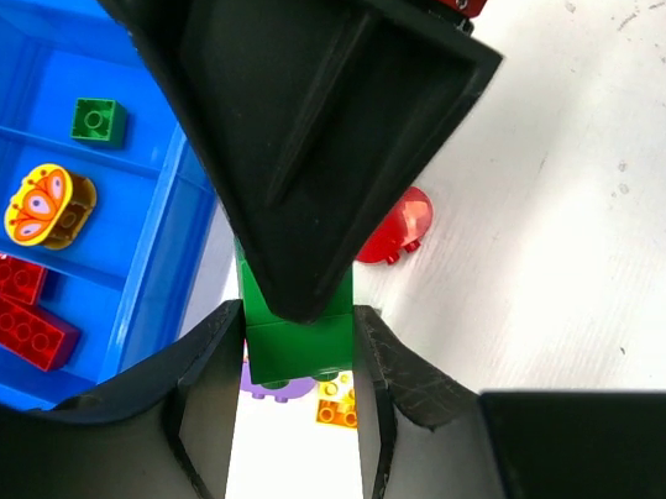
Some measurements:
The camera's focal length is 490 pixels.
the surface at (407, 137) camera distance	10 cm
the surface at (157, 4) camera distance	8 cm
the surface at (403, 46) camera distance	9 cm
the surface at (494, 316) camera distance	34 cm
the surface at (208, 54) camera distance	9 cm
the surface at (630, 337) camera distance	33 cm
